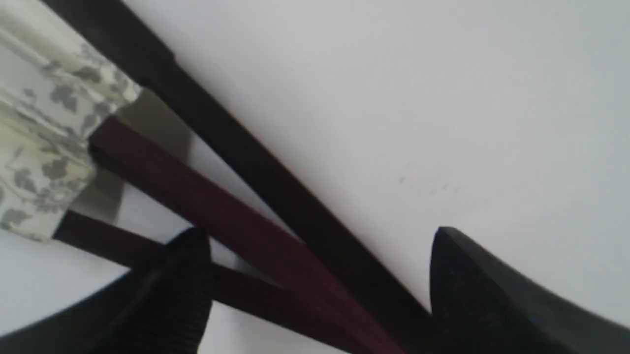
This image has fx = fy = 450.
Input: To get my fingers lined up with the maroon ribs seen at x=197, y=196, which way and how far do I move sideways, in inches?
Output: 1.3 in to the left.
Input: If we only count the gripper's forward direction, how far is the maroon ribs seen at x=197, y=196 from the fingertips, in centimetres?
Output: About 0.9 cm.
